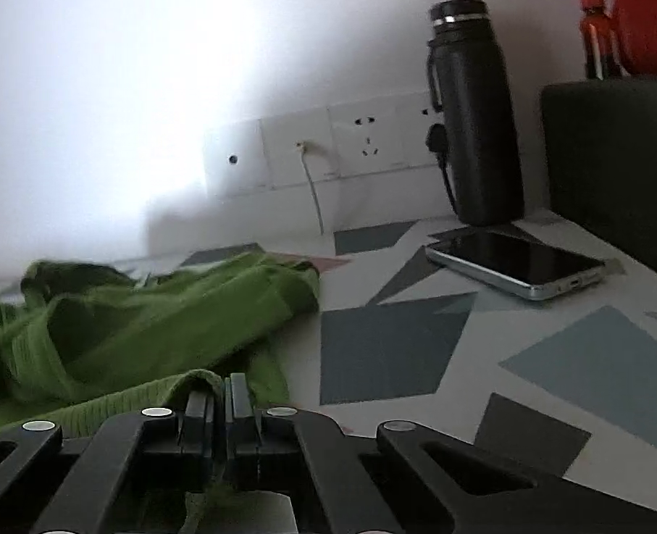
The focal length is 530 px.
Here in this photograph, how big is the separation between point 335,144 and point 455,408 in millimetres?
465

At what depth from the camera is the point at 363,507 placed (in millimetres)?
67

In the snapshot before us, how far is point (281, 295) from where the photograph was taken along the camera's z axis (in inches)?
13.66

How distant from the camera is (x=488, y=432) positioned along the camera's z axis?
0.23m

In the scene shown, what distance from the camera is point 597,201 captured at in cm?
50.5

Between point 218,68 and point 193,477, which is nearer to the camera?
point 193,477

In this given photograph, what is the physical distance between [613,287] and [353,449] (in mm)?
343

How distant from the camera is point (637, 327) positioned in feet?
0.97

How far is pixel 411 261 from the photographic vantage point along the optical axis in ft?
1.64

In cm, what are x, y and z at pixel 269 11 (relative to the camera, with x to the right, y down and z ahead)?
(-6.3, -31.8, 62.1)

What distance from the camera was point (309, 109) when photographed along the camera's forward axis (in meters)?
0.65

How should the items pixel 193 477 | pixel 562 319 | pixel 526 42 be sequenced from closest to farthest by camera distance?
pixel 193 477 → pixel 562 319 → pixel 526 42

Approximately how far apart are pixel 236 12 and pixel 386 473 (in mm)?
652

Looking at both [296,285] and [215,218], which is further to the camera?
[215,218]

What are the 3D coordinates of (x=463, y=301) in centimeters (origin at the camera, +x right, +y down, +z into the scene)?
(10.0, 2.5, 39.0)

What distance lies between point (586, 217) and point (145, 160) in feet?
1.78

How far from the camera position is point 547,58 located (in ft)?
2.04

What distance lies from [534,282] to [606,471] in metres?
0.19

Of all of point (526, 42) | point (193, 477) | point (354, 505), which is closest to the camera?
point (354, 505)

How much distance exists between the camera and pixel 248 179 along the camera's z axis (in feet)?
2.22

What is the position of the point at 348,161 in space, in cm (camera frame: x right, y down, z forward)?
(2.6, -13.0, 66.8)

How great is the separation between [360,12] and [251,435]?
2.053 ft

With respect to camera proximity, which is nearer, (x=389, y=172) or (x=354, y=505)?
(x=354, y=505)
